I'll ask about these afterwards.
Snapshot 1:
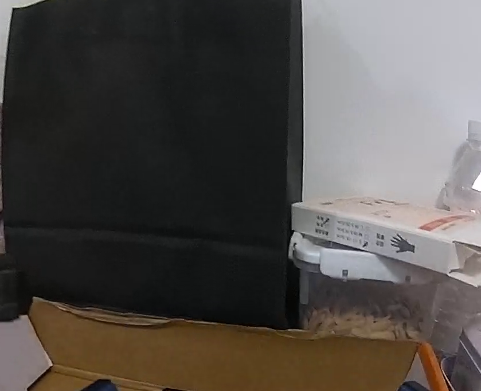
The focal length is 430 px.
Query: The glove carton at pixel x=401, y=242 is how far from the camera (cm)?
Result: 25.0
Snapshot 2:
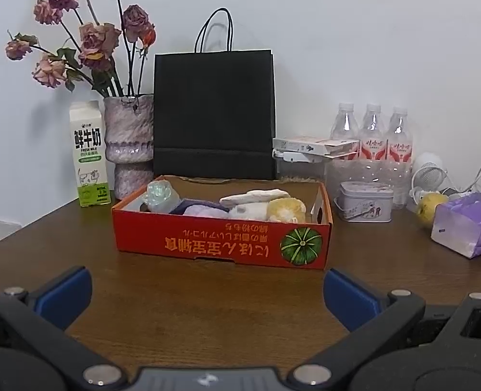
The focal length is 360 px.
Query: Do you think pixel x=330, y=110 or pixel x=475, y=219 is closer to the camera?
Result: pixel x=475, y=219
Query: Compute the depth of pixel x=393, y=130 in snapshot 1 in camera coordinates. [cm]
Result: 36.4
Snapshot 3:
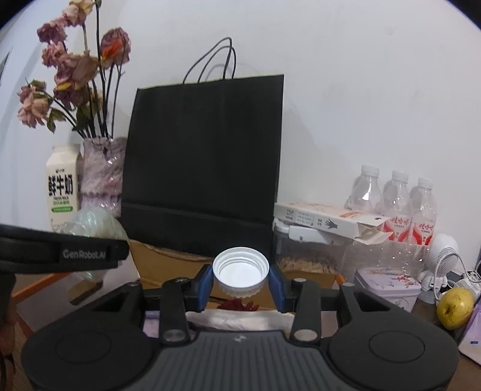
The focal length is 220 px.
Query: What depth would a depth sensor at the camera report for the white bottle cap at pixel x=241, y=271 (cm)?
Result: 14.6
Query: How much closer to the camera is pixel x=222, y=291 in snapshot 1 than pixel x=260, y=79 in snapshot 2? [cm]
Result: 36.8
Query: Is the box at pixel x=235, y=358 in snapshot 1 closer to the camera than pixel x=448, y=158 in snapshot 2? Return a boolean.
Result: true
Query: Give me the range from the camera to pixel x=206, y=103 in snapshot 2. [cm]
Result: 70.5
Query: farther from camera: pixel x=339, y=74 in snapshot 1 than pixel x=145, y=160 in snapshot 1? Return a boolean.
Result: true
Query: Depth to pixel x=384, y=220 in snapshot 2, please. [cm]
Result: 67.6
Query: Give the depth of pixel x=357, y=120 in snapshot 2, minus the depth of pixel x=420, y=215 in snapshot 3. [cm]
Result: 45.2
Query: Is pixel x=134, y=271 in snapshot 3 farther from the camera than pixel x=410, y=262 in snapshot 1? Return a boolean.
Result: true
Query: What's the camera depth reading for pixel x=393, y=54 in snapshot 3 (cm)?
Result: 28.2
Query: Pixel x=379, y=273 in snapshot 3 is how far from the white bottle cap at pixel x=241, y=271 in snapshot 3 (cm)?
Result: 27.4
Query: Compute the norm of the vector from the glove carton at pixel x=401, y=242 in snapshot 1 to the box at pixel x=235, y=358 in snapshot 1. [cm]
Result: 14.2
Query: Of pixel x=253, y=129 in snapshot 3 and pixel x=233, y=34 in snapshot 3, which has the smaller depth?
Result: pixel x=253, y=129 in snapshot 3
